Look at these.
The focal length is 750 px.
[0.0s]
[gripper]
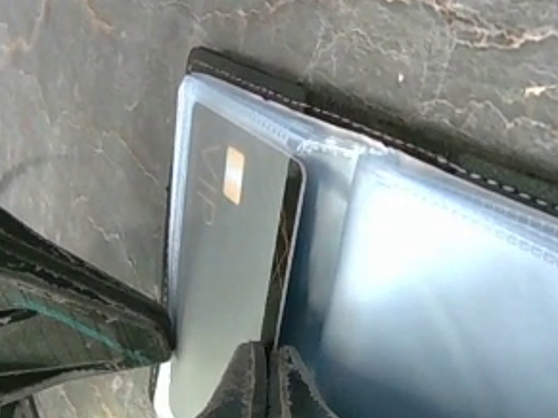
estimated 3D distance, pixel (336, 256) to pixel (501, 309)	4 centimeters.
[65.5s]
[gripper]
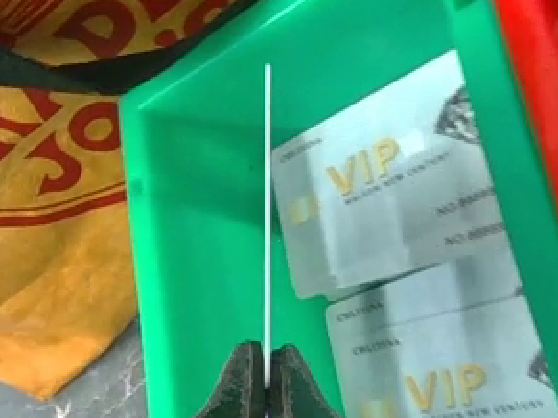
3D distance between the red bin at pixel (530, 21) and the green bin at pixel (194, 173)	12 centimeters.
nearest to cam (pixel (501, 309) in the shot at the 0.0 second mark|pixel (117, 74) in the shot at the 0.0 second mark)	Pixel (501, 309) in the shot at the 0.0 second mark.
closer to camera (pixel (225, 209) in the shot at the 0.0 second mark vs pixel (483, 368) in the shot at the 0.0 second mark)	Pixel (483, 368) in the shot at the 0.0 second mark.
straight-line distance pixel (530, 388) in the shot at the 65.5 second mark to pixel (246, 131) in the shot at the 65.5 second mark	12 centimeters.
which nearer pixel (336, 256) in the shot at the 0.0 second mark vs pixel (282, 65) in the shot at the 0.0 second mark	Pixel (336, 256) in the shot at the 0.0 second mark.
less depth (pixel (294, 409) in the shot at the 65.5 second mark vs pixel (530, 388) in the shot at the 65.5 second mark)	Pixel (294, 409) in the shot at the 65.5 second mark.
